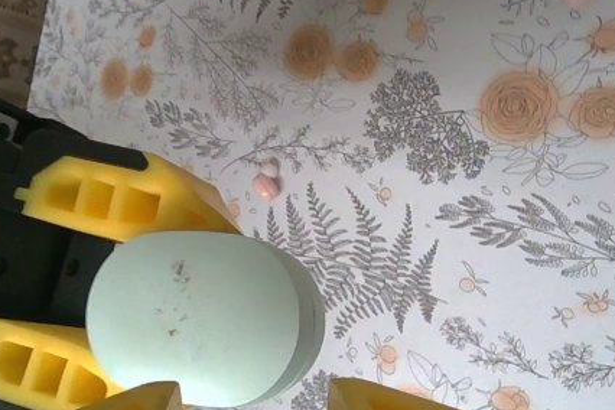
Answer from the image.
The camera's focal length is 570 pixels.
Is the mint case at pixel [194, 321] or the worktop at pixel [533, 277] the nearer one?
the mint case
